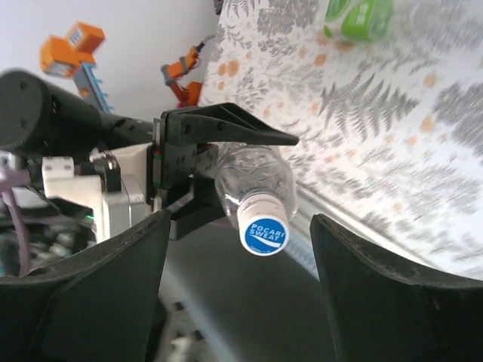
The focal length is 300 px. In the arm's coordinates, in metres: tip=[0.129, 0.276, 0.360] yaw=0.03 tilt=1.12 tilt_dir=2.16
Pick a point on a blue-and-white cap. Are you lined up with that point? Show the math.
Blue-and-white cap: pixel (264, 230)
Spot straight below the gripper: (443, 194)
Offset right in the picture ≈ -0.010 m
Offset up in the picture ≈ -0.012 m
Picture right, in the arm's axes = (cos(yaw), sin(yaw)) = (cos(0.03), sin(0.03)) = (1.000, 0.030)
Picture up, in the arm's axes = (-sin(yaw), cos(yaw)) = (-0.030, 1.000)
Move = offset right × picture right + offset up × picture up = -0.010 × (1.000, 0.030) + (-0.012) × (-0.030, 1.000) = (-0.010, -0.012) m
Target = tip + move = (0.129, 0.276) + (-0.010, -0.012) = (0.119, 0.264) m
Distance to move = √((-0.010)² + (-0.012)²) = 0.016 m
Lined up (within 0.02 m)? 0.016 < 0.02, so yes
